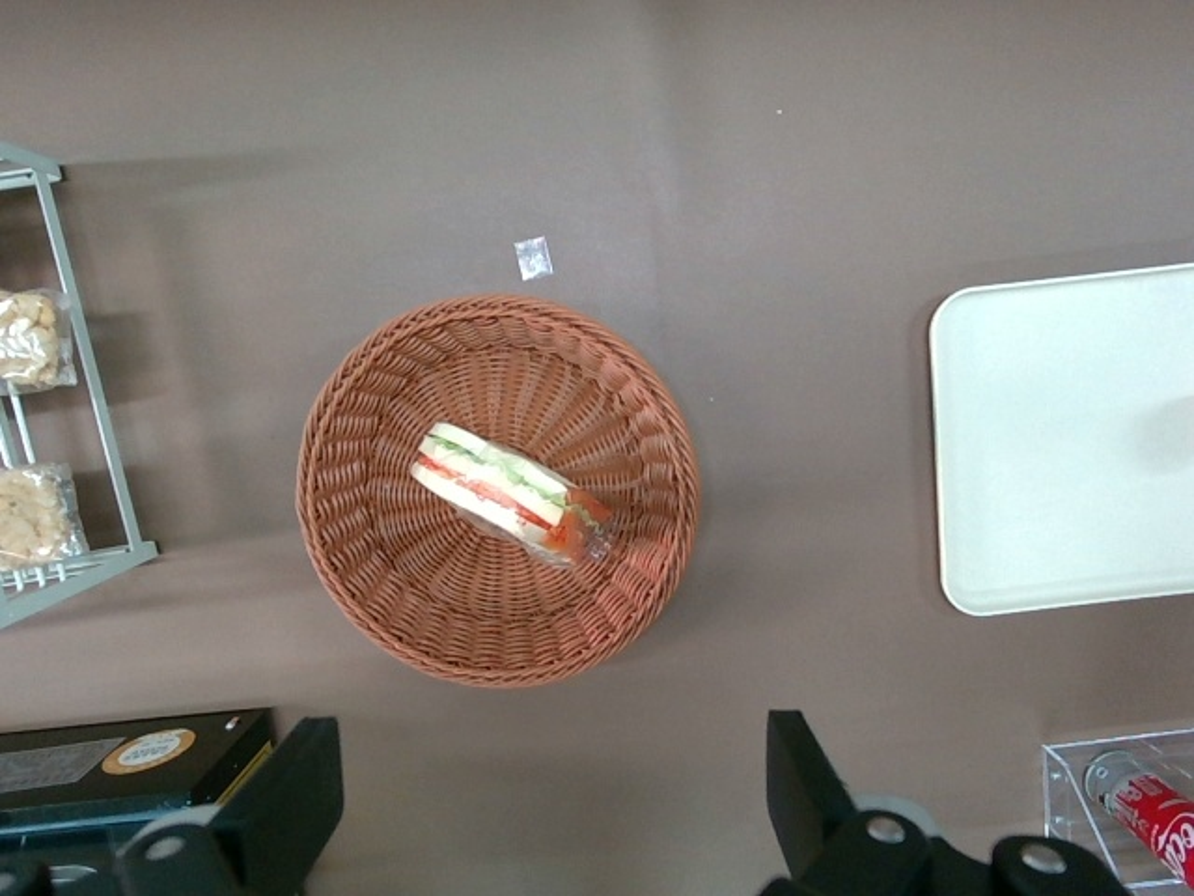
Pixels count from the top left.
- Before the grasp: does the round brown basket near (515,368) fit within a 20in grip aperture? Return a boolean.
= True
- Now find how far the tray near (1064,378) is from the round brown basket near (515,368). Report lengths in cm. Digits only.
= 43.2
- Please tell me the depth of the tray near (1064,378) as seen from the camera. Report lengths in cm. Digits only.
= 56.8
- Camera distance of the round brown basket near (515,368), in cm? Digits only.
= 56.0
